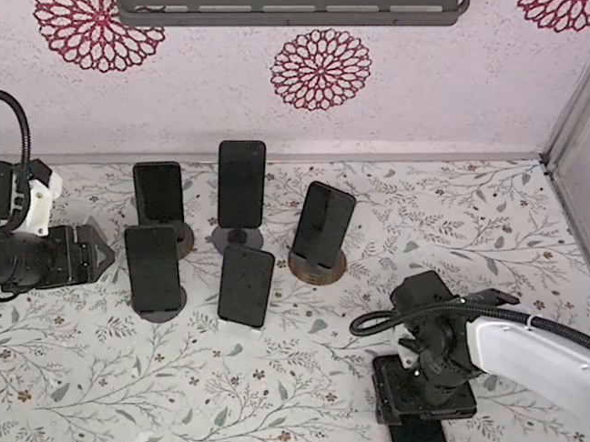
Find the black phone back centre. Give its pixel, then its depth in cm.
(242, 171), 102.1 cm
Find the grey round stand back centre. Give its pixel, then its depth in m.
(247, 236), 1.121 m
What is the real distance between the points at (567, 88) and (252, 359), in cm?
73.2
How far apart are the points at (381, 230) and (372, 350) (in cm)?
23.7
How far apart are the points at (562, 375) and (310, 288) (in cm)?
52.3
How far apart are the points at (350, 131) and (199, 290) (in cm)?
44.1
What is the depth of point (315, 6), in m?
0.957
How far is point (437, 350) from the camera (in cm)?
70.1
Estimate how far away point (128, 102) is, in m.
1.188
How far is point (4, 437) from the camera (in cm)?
91.0
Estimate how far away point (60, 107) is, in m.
1.195
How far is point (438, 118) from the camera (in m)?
1.242
